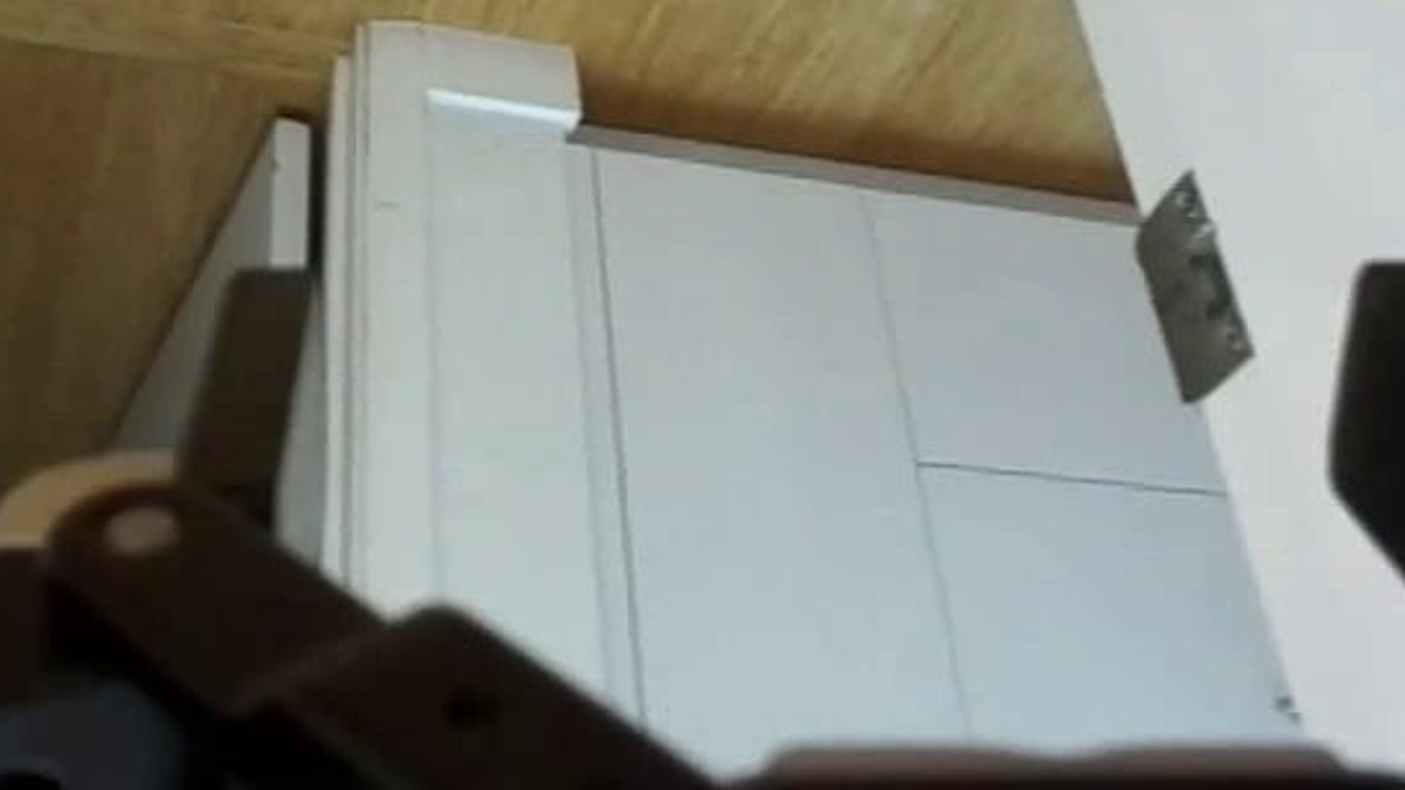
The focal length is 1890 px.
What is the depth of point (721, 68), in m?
2.09
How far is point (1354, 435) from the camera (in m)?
0.16
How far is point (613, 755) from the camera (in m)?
0.09
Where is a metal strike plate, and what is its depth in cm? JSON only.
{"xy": [1191, 290], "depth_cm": 49.9}
